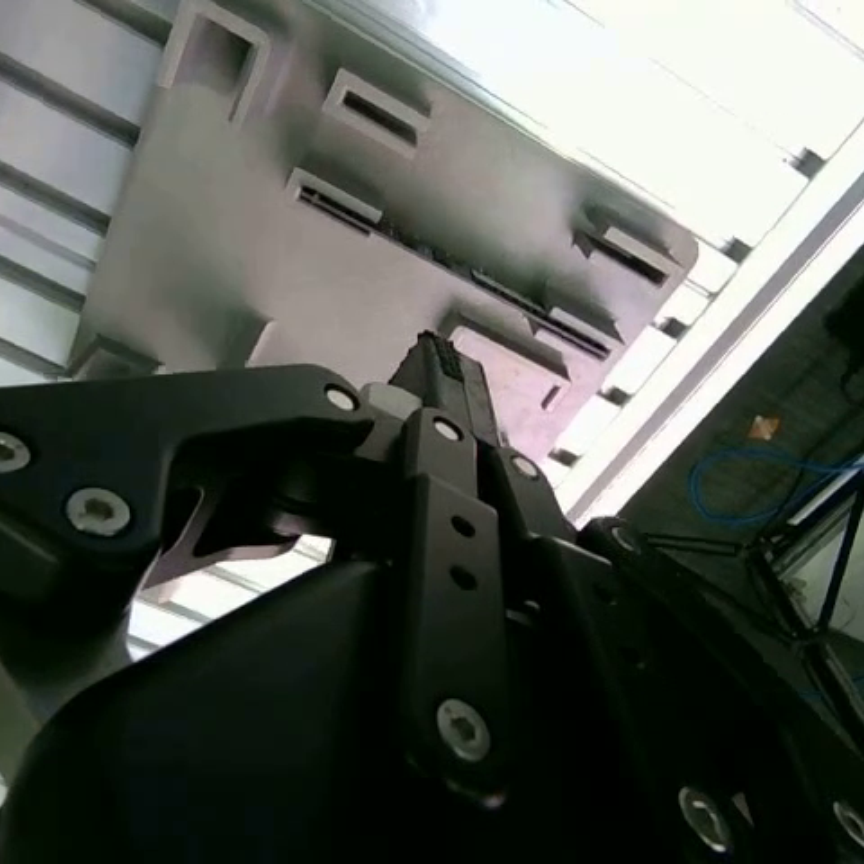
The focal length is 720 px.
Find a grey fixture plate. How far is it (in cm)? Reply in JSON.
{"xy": [222, 270], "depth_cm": 29.8}
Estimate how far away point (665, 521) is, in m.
1.40
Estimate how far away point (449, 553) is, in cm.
8.9
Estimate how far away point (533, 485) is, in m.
0.12
